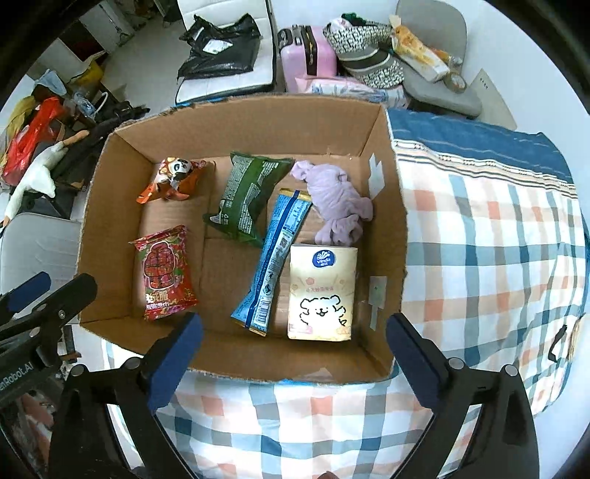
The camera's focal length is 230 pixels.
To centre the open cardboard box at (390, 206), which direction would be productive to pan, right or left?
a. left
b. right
b
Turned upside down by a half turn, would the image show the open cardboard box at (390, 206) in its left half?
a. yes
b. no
a
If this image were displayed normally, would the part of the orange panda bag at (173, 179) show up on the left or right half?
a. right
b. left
b
